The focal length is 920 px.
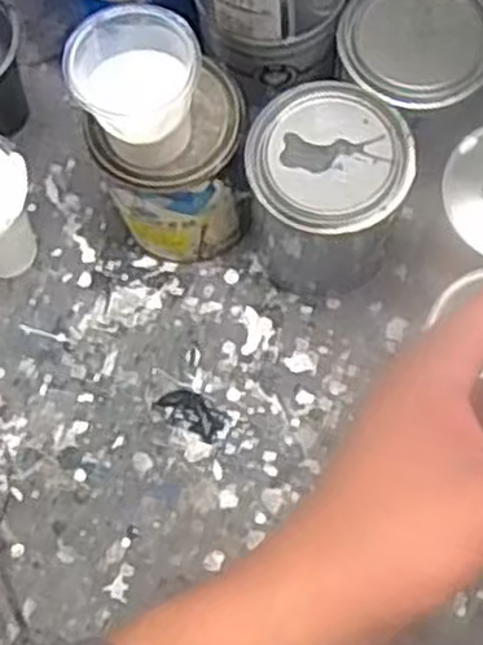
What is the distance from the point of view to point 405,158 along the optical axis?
1.945ft

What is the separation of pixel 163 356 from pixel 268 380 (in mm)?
82

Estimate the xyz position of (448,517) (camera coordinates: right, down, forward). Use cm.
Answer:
(6.3, 5.9, 27.8)

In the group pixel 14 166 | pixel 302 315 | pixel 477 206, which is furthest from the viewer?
pixel 302 315

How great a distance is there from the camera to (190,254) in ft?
2.340

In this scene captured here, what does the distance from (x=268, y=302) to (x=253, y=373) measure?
0.058 metres

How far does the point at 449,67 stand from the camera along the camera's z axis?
634mm

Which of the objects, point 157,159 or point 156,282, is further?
point 156,282

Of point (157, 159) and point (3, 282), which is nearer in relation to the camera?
point (157, 159)

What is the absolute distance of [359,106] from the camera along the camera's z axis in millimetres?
606

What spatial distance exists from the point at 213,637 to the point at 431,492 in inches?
3.10

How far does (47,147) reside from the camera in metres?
0.775

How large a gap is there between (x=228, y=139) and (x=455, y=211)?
156 mm

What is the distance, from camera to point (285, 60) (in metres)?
0.653

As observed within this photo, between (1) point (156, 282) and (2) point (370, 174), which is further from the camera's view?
(1) point (156, 282)

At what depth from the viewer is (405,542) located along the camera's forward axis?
0.277m

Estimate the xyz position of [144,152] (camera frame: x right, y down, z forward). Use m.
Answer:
(-0.063, -0.112, 0.609)

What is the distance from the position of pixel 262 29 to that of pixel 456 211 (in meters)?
0.178

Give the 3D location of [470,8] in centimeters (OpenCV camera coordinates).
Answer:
(15.8, -21.6, 62.8)

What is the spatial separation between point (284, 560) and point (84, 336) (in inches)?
17.98

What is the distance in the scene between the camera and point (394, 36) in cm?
63.5

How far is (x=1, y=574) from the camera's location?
65.1 cm

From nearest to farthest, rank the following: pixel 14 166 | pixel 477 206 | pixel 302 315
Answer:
pixel 477 206
pixel 14 166
pixel 302 315
